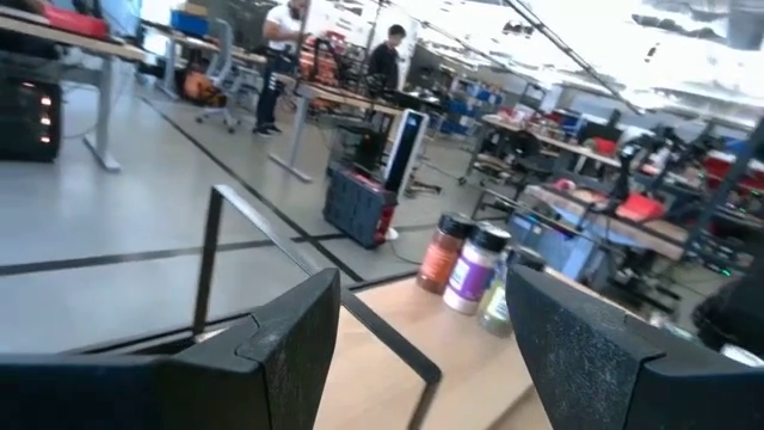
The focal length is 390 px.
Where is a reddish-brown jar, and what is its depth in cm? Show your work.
Position in the image: (455, 225)
Opposite edges: (426, 289), (460, 214)
Span in pixels = sqrt((460 - 426)^2 + (289 - 214)^2) = 82 px
True span: about 10.8 cm
Depth = focal length * true span / span in pixels = 390 * 10.8 / 82 = 51.4 cm
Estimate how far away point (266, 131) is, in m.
4.511
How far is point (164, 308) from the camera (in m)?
1.538
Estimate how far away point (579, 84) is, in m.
4.091
